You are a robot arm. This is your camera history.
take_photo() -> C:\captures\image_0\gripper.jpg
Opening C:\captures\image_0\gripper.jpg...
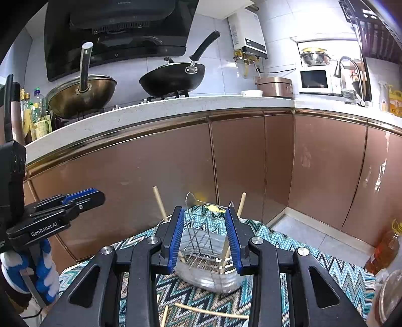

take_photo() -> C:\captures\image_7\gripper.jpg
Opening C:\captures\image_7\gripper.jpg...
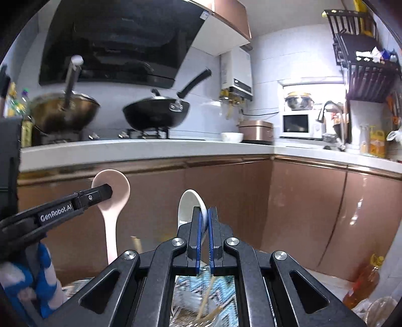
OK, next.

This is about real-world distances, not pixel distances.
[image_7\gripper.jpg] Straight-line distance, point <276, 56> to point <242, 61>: 41 centimetres.
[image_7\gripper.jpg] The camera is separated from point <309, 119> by 103 centimetres.
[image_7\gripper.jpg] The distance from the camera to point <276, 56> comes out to 116 centimetres.
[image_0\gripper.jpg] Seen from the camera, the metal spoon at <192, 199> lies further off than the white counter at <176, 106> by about 12 centimetres.
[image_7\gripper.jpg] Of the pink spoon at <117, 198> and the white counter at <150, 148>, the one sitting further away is the white counter.
